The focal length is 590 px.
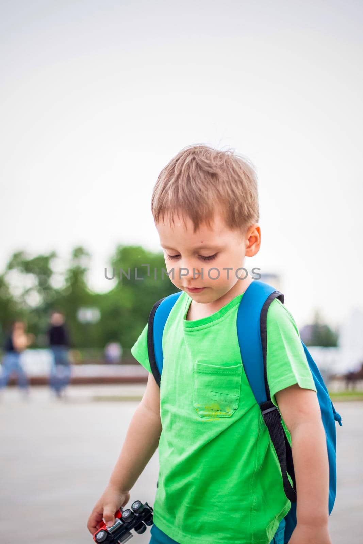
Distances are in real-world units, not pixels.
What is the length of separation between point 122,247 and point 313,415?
198 ft

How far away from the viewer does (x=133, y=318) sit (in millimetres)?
57438

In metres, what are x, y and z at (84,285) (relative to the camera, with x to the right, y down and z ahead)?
(-9.45, 1.34, 57.88)

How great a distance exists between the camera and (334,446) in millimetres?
1572

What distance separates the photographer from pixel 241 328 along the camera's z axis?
5.11ft

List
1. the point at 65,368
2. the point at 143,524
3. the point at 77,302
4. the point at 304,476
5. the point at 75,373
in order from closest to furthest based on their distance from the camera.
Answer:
1. the point at 304,476
2. the point at 143,524
3. the point at 65,368
4. the point at 75,373
5. the point at 77,302

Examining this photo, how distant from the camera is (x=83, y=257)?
59469mm

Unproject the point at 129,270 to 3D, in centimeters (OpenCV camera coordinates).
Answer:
(-21, -1, 240)

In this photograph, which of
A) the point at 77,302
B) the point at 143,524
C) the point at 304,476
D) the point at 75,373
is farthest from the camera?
the point at 77,302

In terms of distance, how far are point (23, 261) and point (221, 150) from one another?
59376mm

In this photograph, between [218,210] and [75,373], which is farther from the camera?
[75,373]

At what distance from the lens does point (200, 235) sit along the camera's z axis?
5.11ft

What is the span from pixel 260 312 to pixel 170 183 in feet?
1.43

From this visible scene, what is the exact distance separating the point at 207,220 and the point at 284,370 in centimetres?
43

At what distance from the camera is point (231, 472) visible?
1.56 meters

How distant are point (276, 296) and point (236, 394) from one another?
28 centimetres

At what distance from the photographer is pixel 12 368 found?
1440 centimetres

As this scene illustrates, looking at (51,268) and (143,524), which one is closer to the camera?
(143,524)

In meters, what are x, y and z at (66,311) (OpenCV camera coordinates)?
(-10.89, 3.78, 56.09)

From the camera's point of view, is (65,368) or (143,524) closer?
(143,524)

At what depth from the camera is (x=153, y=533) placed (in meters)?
1.73

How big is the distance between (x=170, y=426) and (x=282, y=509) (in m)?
0.37

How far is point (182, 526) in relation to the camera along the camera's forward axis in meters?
1.61
